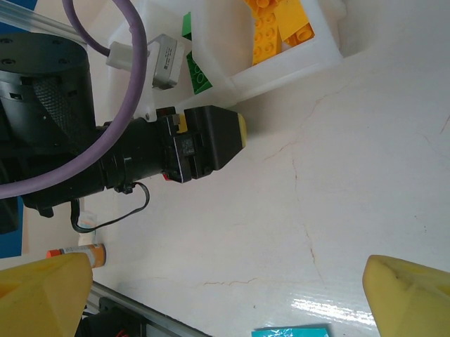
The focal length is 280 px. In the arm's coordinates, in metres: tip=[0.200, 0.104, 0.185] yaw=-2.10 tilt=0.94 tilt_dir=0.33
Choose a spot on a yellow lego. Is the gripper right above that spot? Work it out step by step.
Yellow lego: at (268, 40)
Where the gripper would land: (387, 226)
Error right in the picture ≈ -0.103 m
Error up in the picture ≈ 0.189 m
Picture right, in the arm's axes = (cos(yaw), sin(yaw)) = (cos(-2.10), sin(-2.10)) = (-0.505, -0.863)
Picture up, in the arm's axes = (-sin(yaw), cos(yaw)) = (0.863, -0.505)
Move = error right * picture right + error up * picture up = -0.103 * (-0.505, -0.863) + 0.189 * (0.863, -0.505) = (0.215, -0.007) m
New position = tip + move = (0.200, 0.104) + (0.215, -0.007) = (0.415, 0.097) m
Length of the move = sqrt(0.215^2 + (-0.007)^2) = 0.215 m
Lined up (within 0.02 m)? 0.215 >= 0.02, so no
